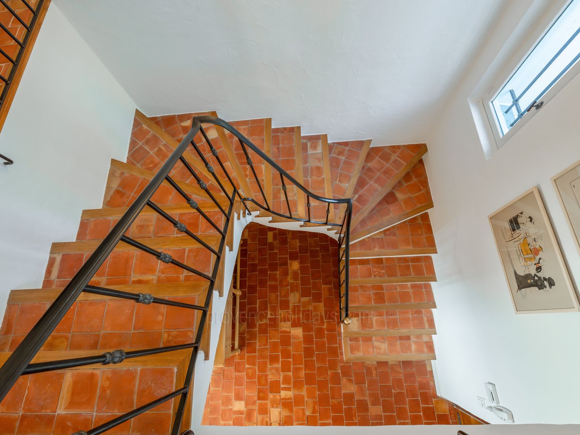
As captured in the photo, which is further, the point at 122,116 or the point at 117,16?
the point at 122,116

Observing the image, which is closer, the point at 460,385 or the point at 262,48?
the point at 262,48

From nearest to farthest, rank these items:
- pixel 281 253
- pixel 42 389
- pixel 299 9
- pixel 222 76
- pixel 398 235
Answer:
pixel 42 389
pixel 299 9
pixel 222 76
pixel 398 235
pixel 281 253

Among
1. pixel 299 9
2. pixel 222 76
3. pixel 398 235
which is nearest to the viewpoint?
pixel 299 9

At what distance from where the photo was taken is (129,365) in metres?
1.35

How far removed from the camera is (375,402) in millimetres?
3649

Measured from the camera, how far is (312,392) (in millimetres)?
3775

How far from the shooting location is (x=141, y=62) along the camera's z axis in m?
2.49

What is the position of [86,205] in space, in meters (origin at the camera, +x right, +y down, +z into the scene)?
(-1.62, -0.09, 2.25)

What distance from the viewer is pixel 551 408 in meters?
1.72

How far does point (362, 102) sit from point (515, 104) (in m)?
1.28

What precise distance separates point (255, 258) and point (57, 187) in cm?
287

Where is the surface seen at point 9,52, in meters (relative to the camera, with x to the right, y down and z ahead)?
(-1.75, -1.03, 1.77)

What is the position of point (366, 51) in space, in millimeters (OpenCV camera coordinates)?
(643, -1385, 2372)

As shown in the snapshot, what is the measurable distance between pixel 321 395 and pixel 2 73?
441 cm

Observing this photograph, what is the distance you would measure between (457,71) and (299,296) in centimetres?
330

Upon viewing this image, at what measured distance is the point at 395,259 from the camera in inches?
136

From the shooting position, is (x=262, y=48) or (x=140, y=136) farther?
(x=140, y=136)

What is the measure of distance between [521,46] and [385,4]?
38.5 inches

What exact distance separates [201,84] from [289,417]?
4.10m

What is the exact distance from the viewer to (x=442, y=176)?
9.80ft

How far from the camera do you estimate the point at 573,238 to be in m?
1.45

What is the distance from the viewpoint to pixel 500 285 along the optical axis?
209 centimetres
